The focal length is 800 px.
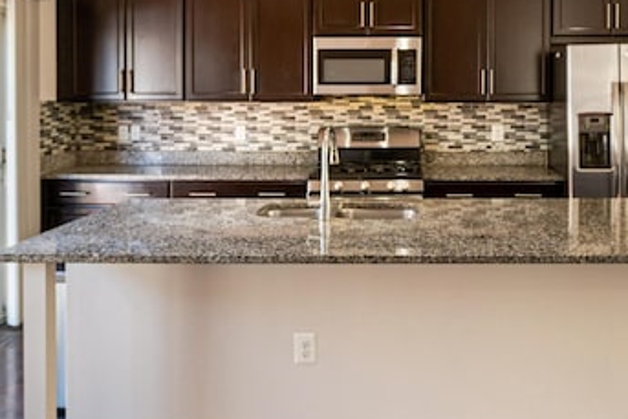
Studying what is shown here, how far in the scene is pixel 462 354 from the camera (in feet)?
9.23

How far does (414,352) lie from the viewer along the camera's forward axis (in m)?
2.83

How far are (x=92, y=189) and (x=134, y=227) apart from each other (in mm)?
2355

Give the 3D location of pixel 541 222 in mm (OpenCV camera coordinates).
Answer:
(783, 45, 2723)

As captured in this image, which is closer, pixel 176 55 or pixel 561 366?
pixel 561 366

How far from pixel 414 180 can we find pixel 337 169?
0.52 m

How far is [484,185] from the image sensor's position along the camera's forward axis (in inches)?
186

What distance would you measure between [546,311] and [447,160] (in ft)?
8.90

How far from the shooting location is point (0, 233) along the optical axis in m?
4.77

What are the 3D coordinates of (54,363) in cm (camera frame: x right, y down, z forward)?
(-79, 47, 255)

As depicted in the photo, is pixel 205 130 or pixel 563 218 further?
pixel 205 130

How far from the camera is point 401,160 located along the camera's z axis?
5.09 metres

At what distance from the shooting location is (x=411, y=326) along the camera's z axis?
111 inches

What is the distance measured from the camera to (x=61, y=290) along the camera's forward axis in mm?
3097

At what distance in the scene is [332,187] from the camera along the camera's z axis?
4.80 metres

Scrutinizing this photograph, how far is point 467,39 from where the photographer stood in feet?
16.3

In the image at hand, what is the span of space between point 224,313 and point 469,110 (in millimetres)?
3007

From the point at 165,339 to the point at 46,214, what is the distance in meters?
2.41

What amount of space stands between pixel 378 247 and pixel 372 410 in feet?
2.74

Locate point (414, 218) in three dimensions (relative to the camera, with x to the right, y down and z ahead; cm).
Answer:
(36, 3, 286)
